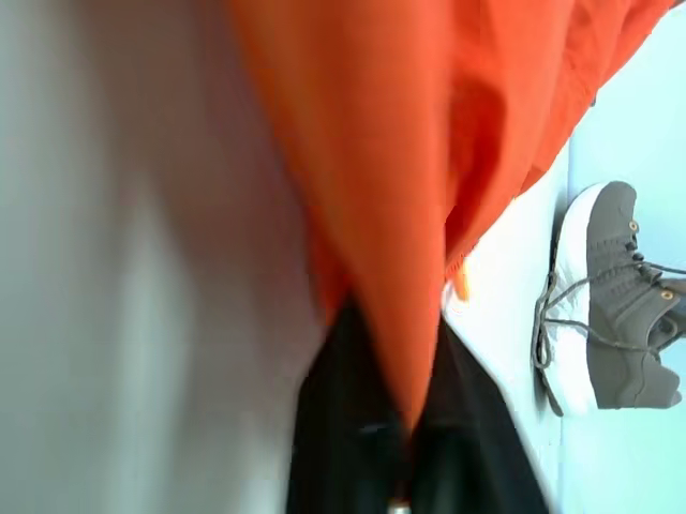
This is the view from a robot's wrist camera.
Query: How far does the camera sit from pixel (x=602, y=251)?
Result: 437 mm.
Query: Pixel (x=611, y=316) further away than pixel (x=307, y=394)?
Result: Yes.
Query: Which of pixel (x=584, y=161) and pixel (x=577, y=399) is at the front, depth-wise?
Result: Pixel (x=577, y=399).
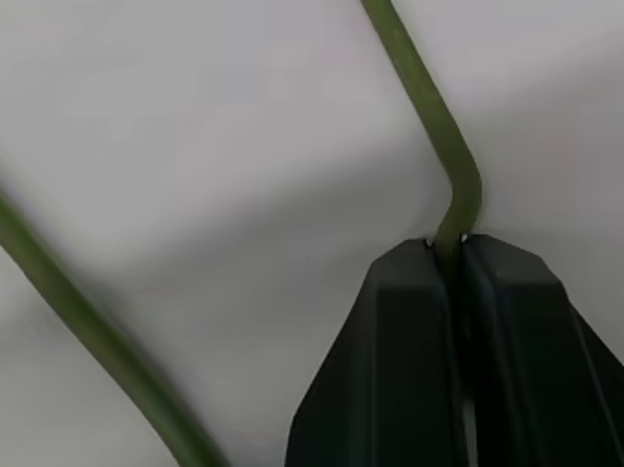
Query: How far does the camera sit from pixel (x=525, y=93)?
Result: 103 mm.
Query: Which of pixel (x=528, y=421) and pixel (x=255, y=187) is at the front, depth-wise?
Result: Pixel (x=528, y=421).
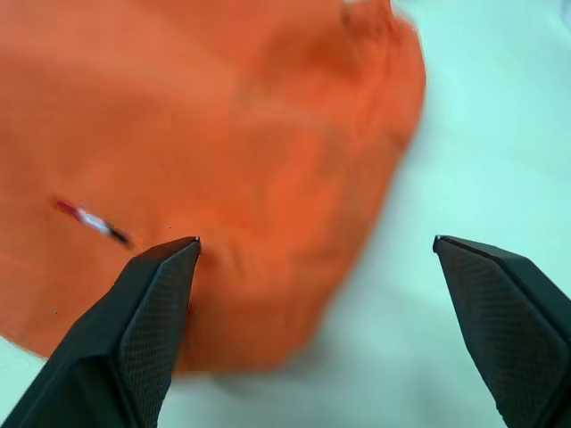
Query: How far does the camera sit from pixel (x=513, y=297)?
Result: 68 mm.
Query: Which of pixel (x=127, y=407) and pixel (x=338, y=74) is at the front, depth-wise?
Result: Pixel (x=127, y=407).
